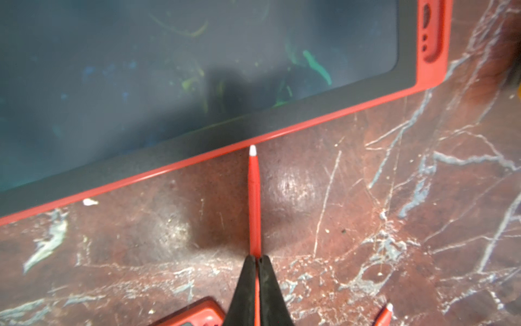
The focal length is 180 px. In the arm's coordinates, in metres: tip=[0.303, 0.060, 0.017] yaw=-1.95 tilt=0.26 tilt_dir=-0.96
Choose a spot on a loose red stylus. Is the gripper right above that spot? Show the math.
Loose red stylus: pixel (386, 313)
Going straight down, the gripper lands at: (257, 265)
Offset right in the image ≈ 0.093 m
Offset up in the image ≈ -0.055 m
Image right, in the arm's axes = (cos(yaw), sin(yaw)) = (cos(-1.95), sin(-1.95)) = (-0.370, -0.929)
Image up, in the arm's axes = (-sin(yaw), cos(yaw)) = (0.929, -0.370)
Move = offset right × image right + offset up × image up = 0.093 × (-0.370, -0.929) + (-0.055) × (0.929, -0.370) = (-0.086, -0.066) m
New position = tip + move = (0.303, 0.060) + (-0.086, -0.066) = (0.217, -0.006) m
Length of the move = √((-0.086)² + (-0.066)²) = 0.108 m
Lined up (within 0.02 m)? 0.108 ≥ 0.02, so no
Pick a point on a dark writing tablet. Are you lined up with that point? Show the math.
Dark writing tablet: pixel (197, 70)
Going straight down, the gripper lands at: (257, 265)
Offset right in the image ≈ -0.024 m
Offset up in the image ≈ 0.086 m
Image right, in the arm's axes = (cos(yaw), sin(yaw)) = (cos(-1.95), sin(-1.95)) = (-0.370, -0.929)
Image up, in the arm's axes = (-sin(yaw), cos(yaw)) = (0.929, -0.370)
Move = offset right × image right + offset up × image up = -0.024 × (-0.370, -0.929) + 0.086 × (0.929, -0.370) = (0.089, -0.010) m
New position = tip + move = (0.303, 0.060) + (0.089, -0.010) = (0.392, 0.050) m
Length of the move = √(0.089² + (-0.010)²) = 0.090 m
Lined up (within 0.02 m)? 0.090 ≥ 0.02, so no
